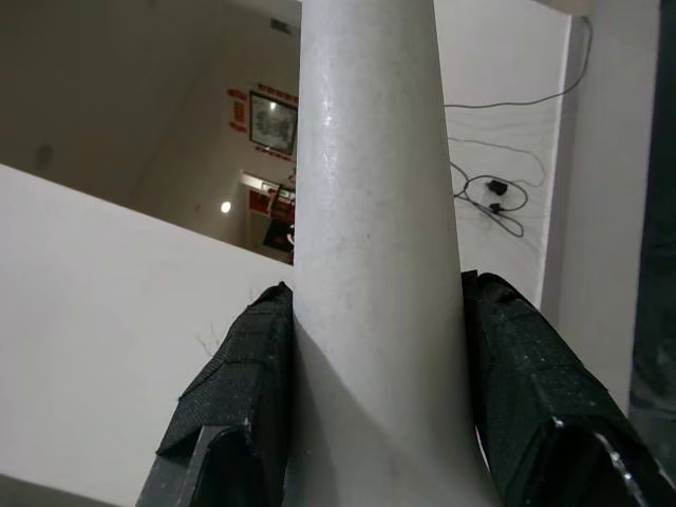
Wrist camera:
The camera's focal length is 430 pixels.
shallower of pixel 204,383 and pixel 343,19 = pixel 204,383
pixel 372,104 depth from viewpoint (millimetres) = 85
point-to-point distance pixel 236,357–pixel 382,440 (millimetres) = 30
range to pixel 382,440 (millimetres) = 74
